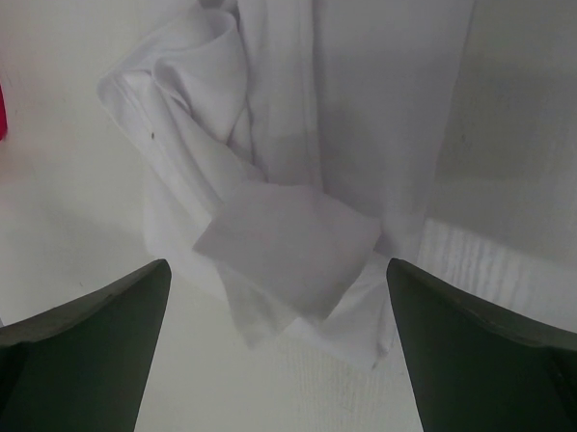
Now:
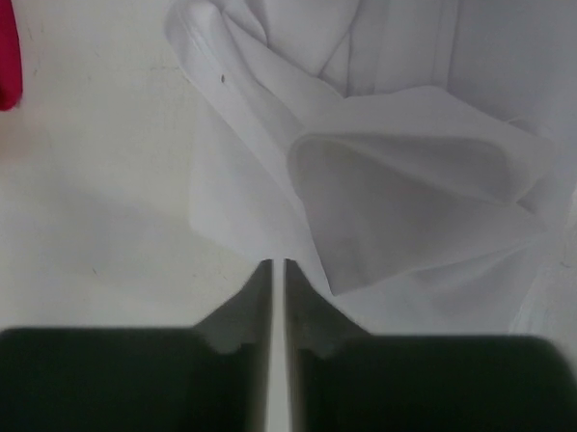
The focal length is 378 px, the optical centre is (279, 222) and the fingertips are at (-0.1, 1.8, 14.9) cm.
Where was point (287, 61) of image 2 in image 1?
[200, 129]
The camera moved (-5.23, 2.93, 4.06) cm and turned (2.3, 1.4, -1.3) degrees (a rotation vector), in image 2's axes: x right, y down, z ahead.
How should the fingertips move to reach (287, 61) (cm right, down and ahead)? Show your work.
Match in image 1: (200, 129)
Lens distortion: small
With the camera's turn undone = (200, 129) rotated by (-2.3, -1.4, 1.3) degrees = (193, 143)
Disparity in x = 193 - 287 = -94 px
Pixels from centre = 193 - 279 = -86 px
Depth = (focal length * move right - pixels from centre * move ahead) / disparity = (378 * (-5.23) - (-86) * 4.06) / (-94) = (-1976.94 - (-349.16)) / (-94) = -1627.78 / (-94) = 17.3 cm
Right of the camera = (x - centre x) * depth / focal length = (287 - 279) * 17.3 / 378 = 0.4 cm
Down from the camera = (y - centre y) * depth / focal length = (61 - 222) * 17.3 / 378 = -7.4 cm
From the fingertips = (right, down, depth) - fingertips = (0.4, -7.4, 17.3) - (-0.1, 1.8, 14.9) = (0.5, -9.2, 2.4) cm
Between the fingers? no
